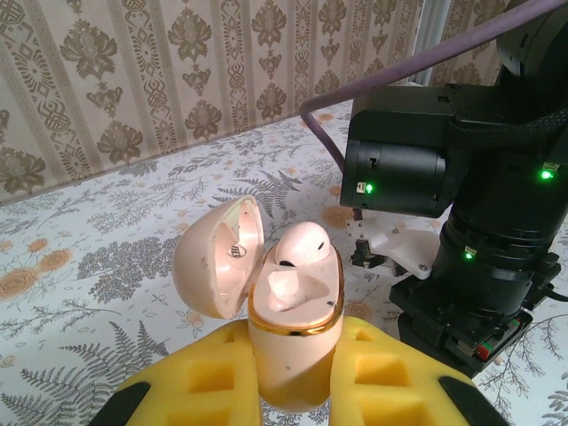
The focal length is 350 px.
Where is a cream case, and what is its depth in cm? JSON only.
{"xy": [293, 284], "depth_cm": 8.4}
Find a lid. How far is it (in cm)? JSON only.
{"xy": [204, 268], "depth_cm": 7.0}
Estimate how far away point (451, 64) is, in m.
0.796
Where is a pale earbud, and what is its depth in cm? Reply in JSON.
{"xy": [304, 244], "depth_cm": 9.2}
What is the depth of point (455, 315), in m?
0.214
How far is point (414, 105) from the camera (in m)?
0.177
